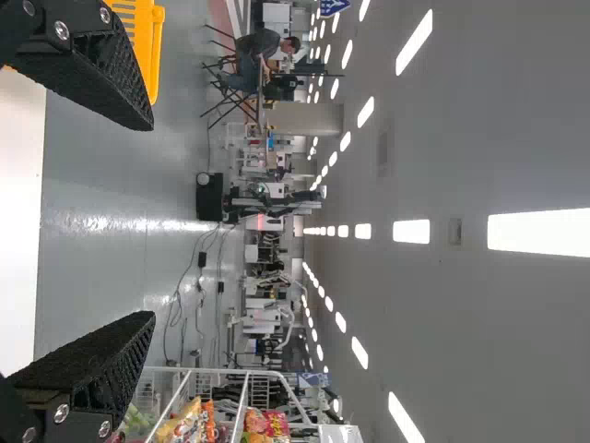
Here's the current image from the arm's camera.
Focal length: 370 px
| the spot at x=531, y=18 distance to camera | 2500 mm |
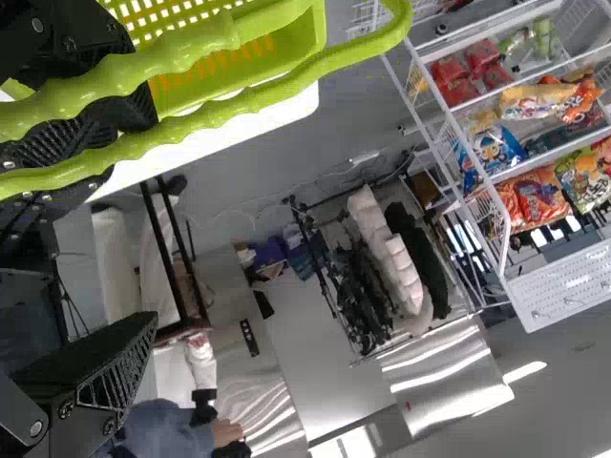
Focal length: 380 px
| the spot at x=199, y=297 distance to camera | 1940 mm |
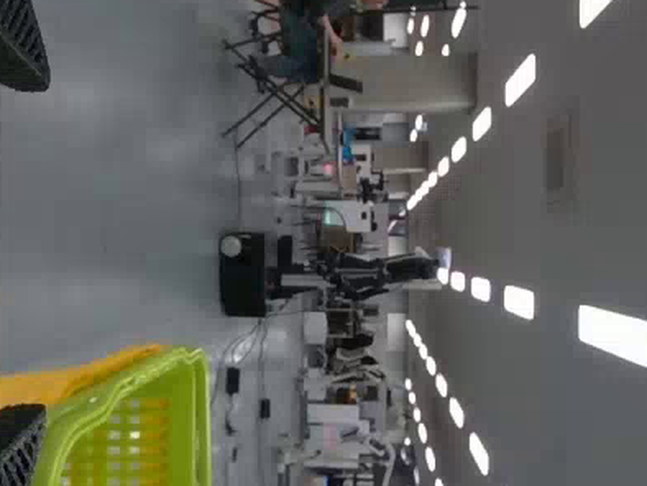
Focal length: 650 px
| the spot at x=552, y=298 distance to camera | 5646 mm |
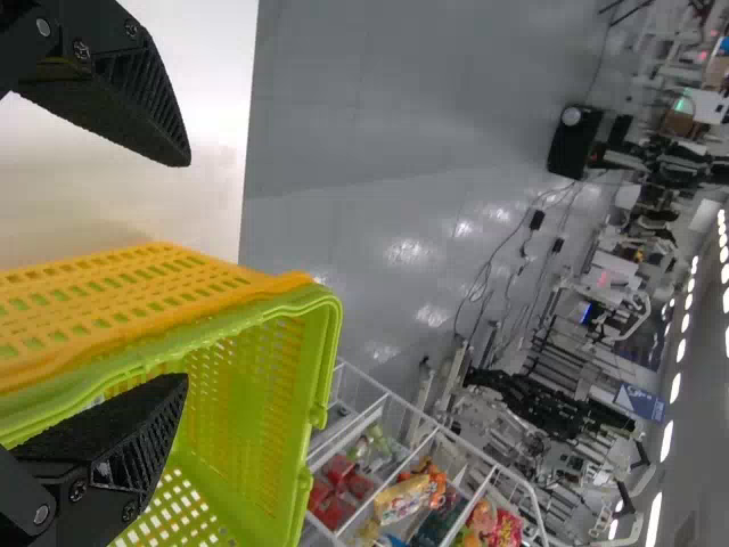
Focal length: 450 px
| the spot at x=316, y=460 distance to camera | 1784 mm |
